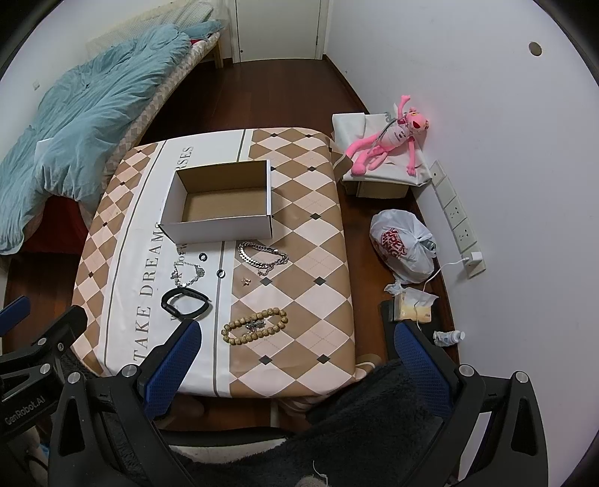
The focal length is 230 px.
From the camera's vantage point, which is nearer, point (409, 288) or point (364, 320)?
point (409, 288)

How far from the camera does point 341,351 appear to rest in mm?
317

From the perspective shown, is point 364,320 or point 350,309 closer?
point 350,309

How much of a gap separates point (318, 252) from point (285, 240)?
5.9 cm

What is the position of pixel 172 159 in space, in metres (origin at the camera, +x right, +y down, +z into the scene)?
(-0.303, -0.231, 0.468)

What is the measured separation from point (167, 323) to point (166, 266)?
0.101m

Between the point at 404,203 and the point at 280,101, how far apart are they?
1.093 m

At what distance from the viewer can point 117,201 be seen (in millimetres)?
415

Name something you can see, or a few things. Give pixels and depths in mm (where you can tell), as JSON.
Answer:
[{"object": "power strip", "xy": [455, 214], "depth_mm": 657}, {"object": "thin silver bracelet", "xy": [187, 274]}, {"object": "black watch band", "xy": [185, 302]}, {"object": "wooden bead bracelet", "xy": [255, 326]}, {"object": "pink plush toy", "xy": [389, 139], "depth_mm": 800}, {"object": "open empty cardboard box", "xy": [221, 204], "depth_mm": 412}]

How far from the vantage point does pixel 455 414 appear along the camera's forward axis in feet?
0.141

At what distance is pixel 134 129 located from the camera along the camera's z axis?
22.25 inches

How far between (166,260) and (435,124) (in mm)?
943

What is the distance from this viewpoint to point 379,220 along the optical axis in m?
0.838

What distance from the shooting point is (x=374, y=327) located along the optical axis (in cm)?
75.9

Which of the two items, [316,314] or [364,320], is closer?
[316,314]

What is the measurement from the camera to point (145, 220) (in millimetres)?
396

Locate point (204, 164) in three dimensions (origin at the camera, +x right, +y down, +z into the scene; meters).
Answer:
(-0.208, -0.202, 0.460)

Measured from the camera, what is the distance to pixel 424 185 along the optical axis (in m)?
0.820
